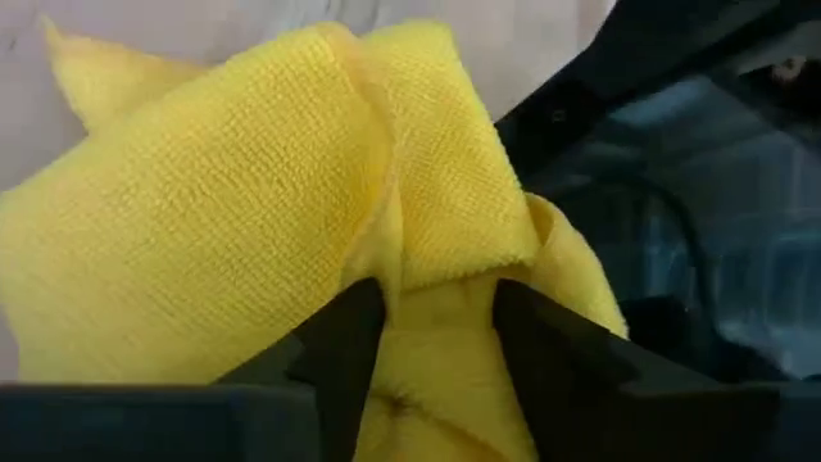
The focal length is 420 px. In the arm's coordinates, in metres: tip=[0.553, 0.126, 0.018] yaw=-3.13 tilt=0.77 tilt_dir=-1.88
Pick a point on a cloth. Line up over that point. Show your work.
Cloth: at (277, 175)
Where the gripper would land: (448, 302)
Gap right in the picture ≈ -0.046 m
Gap up in the picture ≈ 0.023 m
Picture right, in the arm's axes = (cos(yaw), sin(yaw)) = (cos(-3.13), sin(-3.13)) = (-1.000, -0.012)
Picture up, in the arm's axes = (-sin(yaw), cos(yaw)) = (0.012, -1.000)
Move = gap right × picture right + gap up × picture up = -0.046 × (-1.000, -0.012) + 0.023 × (0.012, -1.000) = (0.046, -0.022) m
Target = tip + move = (0.553, 0.126) + (0.046, -0.022) = (0.599, 0.104) m
Length of the move = √(0.046² + (-0.022)²) = 0.051 m
Already lined up (within 0.02 m)? 0.051 ≥ 0.02, so no
